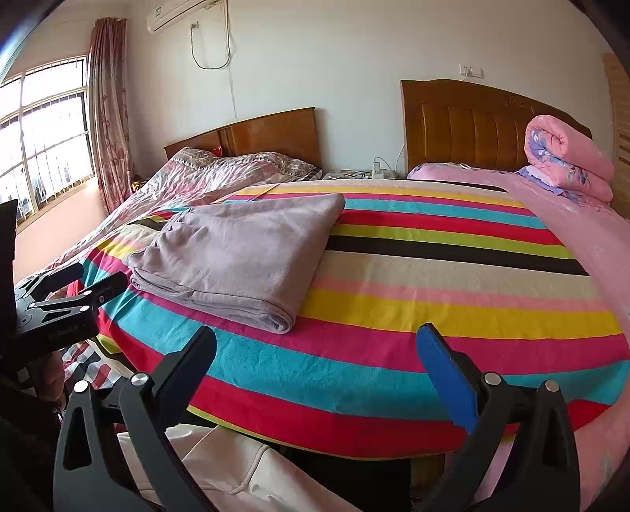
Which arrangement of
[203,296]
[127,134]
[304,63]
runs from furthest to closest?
[127,134], [304,63], [203,296]

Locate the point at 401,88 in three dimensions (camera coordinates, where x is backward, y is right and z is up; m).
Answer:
(-1.234, 0.559, 1.151)

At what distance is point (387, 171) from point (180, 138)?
190.2 centimetres

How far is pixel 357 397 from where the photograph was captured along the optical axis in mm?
172

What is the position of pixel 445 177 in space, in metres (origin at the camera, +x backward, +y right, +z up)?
(-1.028, 0.633, 0.416)

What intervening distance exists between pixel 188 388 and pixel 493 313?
27.7 centimetres

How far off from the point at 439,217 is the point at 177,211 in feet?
2.542

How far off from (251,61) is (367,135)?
1110mm

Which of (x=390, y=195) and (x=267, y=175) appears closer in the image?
(x=390, y=195)

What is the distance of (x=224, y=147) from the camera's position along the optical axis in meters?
1.787

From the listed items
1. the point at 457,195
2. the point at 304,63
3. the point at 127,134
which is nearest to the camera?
the point at 457,195

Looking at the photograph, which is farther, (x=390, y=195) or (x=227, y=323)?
(x=390, y=195)

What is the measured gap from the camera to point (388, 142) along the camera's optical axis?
5.029 feet

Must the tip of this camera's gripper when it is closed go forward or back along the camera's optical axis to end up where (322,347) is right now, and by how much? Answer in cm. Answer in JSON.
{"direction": "forward", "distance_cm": 8.6}

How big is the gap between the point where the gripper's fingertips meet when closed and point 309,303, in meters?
0.137

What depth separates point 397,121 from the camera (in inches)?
56.38

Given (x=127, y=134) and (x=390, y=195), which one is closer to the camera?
(x=390, y=195)

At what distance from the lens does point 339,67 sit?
4.236 feet

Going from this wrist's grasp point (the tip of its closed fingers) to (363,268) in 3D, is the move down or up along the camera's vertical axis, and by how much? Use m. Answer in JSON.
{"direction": "up", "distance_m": 0.028}

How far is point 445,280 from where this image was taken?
0.265m

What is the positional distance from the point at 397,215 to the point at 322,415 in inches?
14.27

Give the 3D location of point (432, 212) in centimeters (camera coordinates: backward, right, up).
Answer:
(-42.6, 22.4, 9.6)

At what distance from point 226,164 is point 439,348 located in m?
1.826

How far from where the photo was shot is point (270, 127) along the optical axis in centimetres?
161.4

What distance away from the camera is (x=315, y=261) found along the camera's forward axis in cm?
30.5

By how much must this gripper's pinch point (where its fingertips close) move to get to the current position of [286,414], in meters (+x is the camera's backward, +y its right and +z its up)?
(-0.040, -0.026, -0.090)

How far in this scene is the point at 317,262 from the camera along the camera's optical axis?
0.312 m
